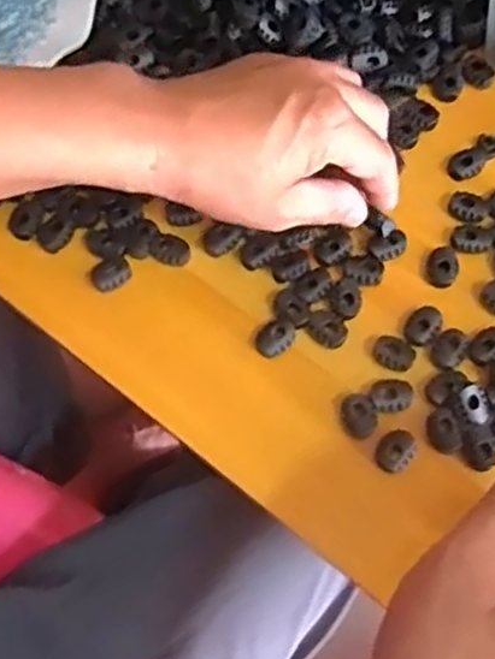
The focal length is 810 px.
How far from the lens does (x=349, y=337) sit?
0.430 metres

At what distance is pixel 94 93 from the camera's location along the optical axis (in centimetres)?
34.8

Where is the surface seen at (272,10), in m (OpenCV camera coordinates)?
(0.015, -0.187, 0.466)

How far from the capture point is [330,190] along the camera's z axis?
1.307 feet

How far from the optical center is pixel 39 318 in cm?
43.9

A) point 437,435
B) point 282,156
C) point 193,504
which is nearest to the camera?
point 282,156

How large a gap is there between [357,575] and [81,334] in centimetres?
18.9

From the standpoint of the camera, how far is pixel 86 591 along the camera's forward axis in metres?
0.465

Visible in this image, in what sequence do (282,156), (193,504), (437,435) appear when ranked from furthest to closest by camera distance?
(193,504) > (437,435) > (282,156)

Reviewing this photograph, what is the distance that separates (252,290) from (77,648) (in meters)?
0.219

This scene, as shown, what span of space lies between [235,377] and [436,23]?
0.818 feet

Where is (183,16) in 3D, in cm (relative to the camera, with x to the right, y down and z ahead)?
(-3.7, -18.4, 46.9)

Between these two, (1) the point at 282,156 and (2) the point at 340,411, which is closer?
(1) the point at 282,156

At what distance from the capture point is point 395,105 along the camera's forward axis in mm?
478

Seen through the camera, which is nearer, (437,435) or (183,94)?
(183,94)

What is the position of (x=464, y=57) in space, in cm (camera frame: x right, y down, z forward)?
(13.4, -16.9, 48.9)

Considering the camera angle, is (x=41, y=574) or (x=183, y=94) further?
(x=41, y=574)

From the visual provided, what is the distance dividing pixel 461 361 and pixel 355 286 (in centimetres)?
6.9

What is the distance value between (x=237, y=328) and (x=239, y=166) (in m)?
0.105

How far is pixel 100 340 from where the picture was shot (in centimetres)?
43.4

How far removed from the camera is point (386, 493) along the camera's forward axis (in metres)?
0.401

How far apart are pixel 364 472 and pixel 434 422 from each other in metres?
0.044

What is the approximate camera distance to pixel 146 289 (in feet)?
1.448
